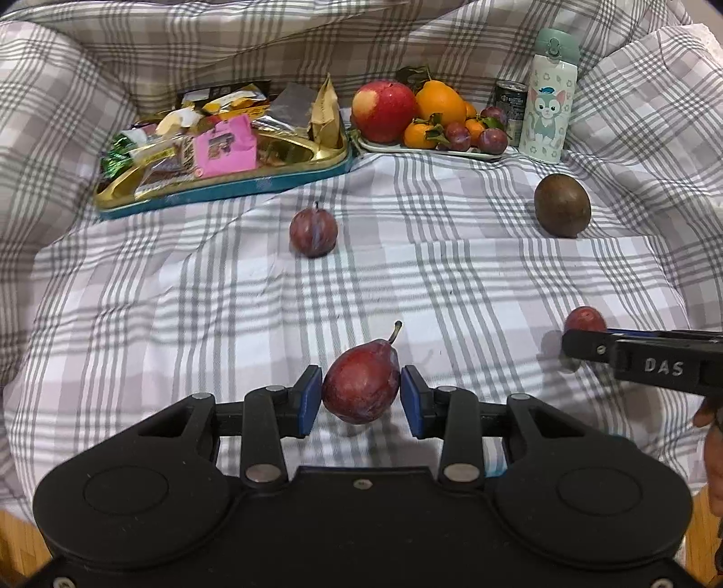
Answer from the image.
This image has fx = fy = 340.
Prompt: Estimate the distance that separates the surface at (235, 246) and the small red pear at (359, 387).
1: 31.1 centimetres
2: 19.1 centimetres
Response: 2

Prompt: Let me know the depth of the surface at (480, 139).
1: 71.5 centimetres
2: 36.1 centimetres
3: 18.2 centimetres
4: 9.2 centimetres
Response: 2

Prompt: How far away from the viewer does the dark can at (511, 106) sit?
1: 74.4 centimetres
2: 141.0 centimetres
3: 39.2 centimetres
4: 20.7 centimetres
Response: 3

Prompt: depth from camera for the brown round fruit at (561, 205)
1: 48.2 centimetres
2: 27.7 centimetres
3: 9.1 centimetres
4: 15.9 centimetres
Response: 2

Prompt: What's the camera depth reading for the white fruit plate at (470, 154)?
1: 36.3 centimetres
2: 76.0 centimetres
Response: 1

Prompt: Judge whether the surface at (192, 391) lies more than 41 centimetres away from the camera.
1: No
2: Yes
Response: 1

